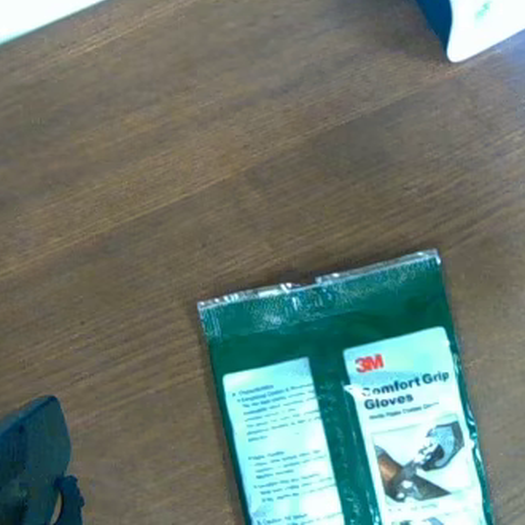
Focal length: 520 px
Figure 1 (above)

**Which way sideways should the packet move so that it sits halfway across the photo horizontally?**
Left.

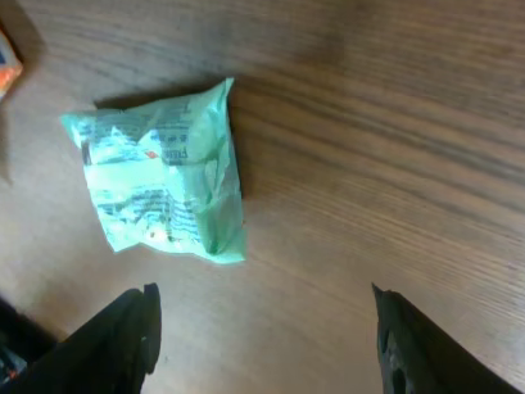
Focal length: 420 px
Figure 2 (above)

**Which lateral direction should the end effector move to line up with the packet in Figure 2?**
Left.

